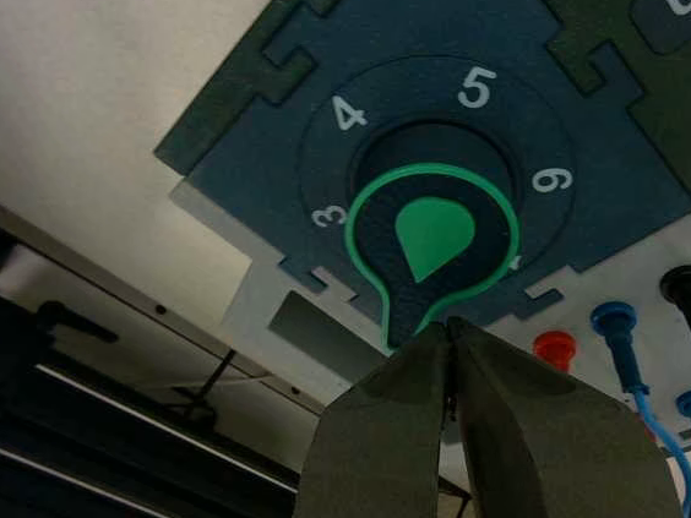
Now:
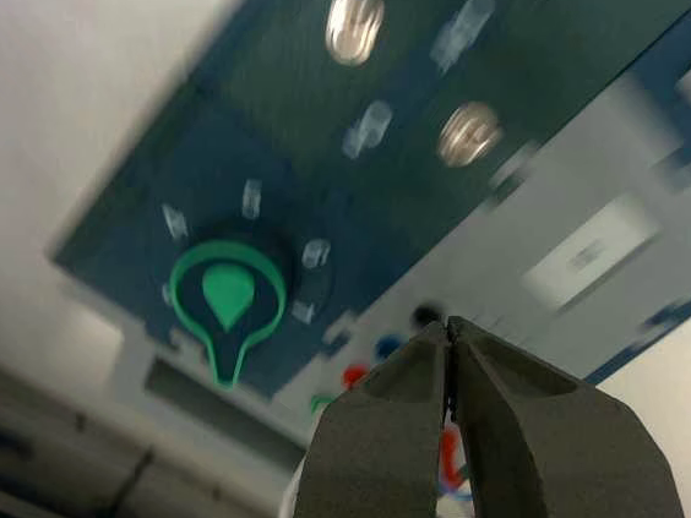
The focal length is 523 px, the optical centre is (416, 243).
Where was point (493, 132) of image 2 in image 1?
out of view
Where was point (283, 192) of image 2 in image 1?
[532, 81]
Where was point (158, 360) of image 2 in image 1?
[291, 295]
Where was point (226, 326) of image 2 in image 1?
[417, 278]
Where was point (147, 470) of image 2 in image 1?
[233, 361]
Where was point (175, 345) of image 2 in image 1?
[319, 282]
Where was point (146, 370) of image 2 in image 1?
[278, 307]
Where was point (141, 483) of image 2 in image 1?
[227, 372]
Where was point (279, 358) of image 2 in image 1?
[456, 311]
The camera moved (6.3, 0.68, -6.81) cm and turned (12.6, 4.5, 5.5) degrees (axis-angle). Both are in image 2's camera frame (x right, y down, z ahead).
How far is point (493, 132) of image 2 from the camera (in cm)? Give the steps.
Match in image 1: out of view, so can't triangulate
Estimated depth ≈ 18.4 cm
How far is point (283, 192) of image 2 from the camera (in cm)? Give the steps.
Match in image 1: (532, 81)
Lens distortion: small
With the camera's turn undone = (532, 81) rotated by (-12.6, -4.5, -5.5) degrees = (476, 194)
Disparity in x = 476 − 283 = 193 px
Pixels from centre = 476 − 416 = 60 px
Depth = (focal length × move right − pixels from centre × move ahead) ÷ disparity = (523 × 6.3 − 60 × (-6.81)) ÷ 193 = (3294.9 − (-408.6)) ÷ 193 = 3703.5 ÷ 193 = 19.2 cm
